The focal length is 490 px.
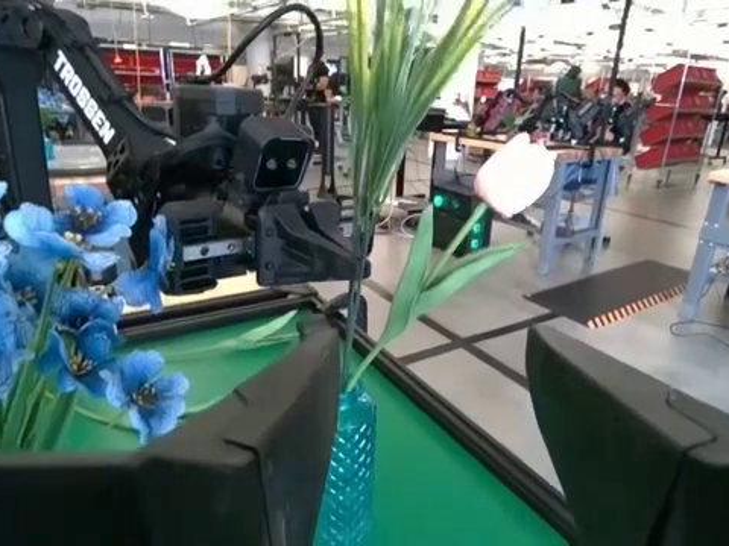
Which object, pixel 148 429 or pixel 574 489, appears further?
pixel 148 429

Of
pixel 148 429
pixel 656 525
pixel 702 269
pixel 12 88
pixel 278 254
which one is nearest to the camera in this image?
pixel 656 525

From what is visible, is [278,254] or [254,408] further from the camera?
[278,254]

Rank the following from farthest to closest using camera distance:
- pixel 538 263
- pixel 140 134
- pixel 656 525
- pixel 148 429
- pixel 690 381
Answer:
pixel 538 263 → pixel 690 381 → pixel 140 134 → pixel 148 429 → pixel 656 525

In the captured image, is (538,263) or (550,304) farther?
(538,263)

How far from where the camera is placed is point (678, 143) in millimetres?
5000

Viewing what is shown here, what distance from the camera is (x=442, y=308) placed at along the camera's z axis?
2.776m

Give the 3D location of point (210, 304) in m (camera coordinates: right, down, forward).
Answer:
(-0.234, 0.047, 0.759)

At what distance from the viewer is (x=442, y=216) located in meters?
3.710

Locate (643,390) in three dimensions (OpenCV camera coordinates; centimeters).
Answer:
(4.2, 1.8, 7.2)

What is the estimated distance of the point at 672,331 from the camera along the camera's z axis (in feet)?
8.521

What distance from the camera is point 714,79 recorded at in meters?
4.505

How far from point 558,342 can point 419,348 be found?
2287 millimetres

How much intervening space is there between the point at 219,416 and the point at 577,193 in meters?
3.869

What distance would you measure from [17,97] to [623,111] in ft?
12.935

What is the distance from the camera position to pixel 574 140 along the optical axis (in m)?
3.374

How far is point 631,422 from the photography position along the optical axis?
67 mm

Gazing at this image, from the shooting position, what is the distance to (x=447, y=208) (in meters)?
3.646

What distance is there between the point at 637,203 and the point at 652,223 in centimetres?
65.4

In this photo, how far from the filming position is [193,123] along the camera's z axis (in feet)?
1.262

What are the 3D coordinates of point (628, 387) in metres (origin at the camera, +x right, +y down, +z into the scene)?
(0.040, 0.017, 0.073)

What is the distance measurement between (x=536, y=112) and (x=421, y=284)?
346.4 centimetres

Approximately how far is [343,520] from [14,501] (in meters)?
0.388
